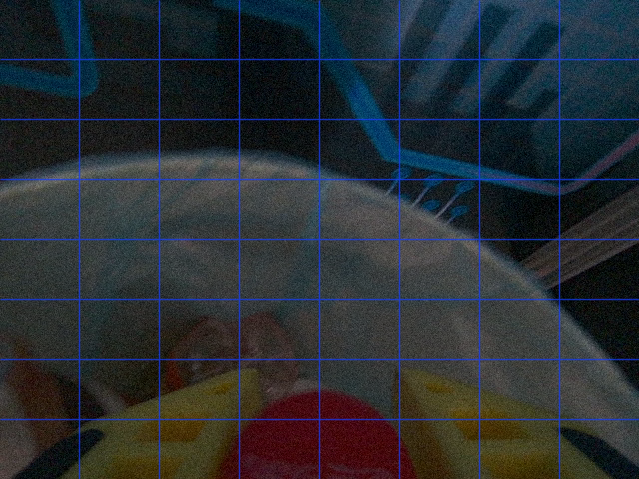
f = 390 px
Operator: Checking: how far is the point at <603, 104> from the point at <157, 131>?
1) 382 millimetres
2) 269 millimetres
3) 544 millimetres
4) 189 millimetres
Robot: 1)
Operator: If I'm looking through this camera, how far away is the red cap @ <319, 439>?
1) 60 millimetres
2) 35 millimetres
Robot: 1)
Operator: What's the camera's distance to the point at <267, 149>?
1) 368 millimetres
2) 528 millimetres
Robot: 1)
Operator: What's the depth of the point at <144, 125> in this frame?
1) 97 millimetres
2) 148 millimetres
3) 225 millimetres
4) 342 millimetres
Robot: 4)
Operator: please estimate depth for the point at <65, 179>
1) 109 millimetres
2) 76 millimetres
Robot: 1)
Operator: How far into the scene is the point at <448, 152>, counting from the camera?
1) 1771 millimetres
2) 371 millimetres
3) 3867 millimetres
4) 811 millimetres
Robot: 2)
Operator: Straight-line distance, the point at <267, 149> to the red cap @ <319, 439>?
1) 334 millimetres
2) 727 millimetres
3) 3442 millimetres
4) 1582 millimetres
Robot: 1)
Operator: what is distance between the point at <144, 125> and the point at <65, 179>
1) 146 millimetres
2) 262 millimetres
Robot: 2)
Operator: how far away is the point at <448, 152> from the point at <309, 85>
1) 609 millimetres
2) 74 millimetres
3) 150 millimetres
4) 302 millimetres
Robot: 3)
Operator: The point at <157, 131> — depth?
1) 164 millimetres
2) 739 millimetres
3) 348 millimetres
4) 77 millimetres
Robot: 3)
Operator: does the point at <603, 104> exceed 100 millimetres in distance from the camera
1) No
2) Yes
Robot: 2)
